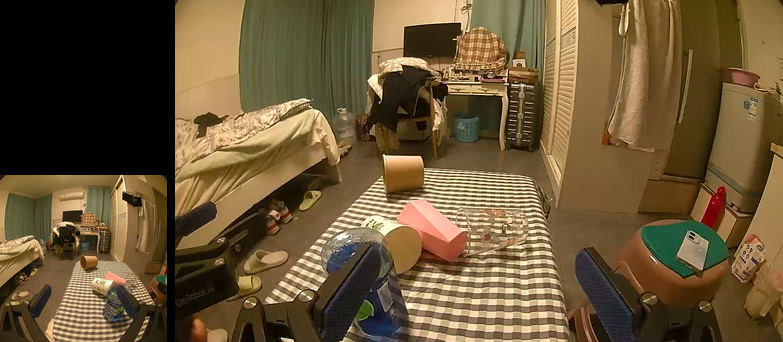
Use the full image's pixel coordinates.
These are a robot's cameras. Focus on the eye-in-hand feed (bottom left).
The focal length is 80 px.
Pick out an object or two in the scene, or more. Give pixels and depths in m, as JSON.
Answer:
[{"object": "checked table", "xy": [86, 316], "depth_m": 0.200}]

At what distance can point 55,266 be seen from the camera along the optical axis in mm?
1607

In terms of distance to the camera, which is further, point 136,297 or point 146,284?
point 146,284

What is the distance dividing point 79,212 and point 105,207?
3.033ft

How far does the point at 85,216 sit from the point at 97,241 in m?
0.950

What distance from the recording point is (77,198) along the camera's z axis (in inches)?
89.79

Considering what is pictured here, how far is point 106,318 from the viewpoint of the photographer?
18.7 centimetres

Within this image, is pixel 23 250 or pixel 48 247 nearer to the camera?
pixel 23 250

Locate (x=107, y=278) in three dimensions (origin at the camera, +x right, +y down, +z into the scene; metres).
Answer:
(0.102, 0.084, 0.319)

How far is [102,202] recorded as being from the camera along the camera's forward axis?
7.214 ft

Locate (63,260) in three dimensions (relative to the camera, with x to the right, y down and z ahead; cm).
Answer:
(-49.9, 3.4, 194.0)

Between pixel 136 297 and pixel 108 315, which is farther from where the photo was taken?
pixel 136 297

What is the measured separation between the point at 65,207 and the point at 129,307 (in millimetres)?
3194

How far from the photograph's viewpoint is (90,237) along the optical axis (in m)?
2.670

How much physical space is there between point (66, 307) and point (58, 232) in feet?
5.670

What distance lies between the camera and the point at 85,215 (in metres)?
2.418

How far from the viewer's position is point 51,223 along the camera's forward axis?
9.148 ft

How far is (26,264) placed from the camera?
1101 millimetres
